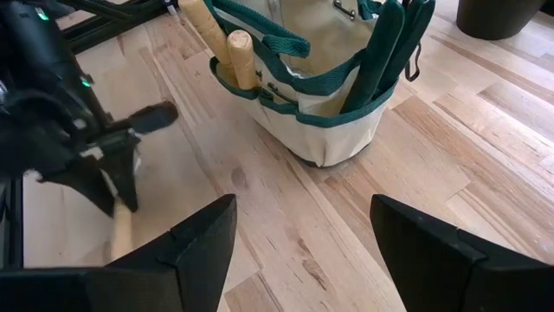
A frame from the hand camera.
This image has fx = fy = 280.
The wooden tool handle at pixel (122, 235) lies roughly 27.7 centimeters from the fingertips.
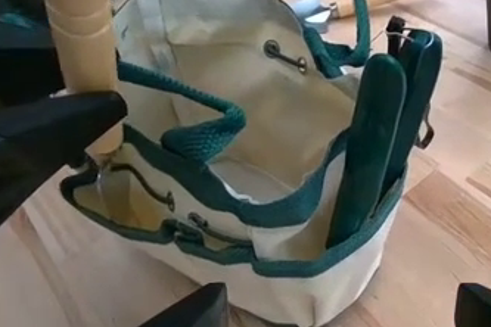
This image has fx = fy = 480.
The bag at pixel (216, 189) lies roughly 10.1 centimeters from the fingertips.
